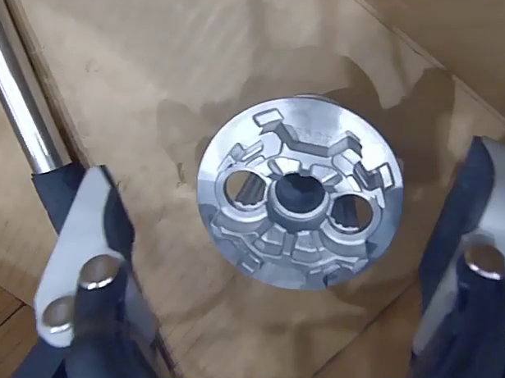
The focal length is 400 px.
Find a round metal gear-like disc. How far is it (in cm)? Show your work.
Pixel: (297, 215)
Edges: (211, 237), (389, 148)
Apparent span = √((389 − 211)² + (237 − 148)²) = 199 px
Actual span ≈ 5.7 cm
Distance = focal length × actual span ÷ apparent span = 400 × 5.7 ÷ 199 = 11.5 cm
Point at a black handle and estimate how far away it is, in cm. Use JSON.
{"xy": [57, 197], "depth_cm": 16.8}
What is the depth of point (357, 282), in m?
0.187
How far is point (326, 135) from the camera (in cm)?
10.4
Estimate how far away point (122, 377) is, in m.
0.064
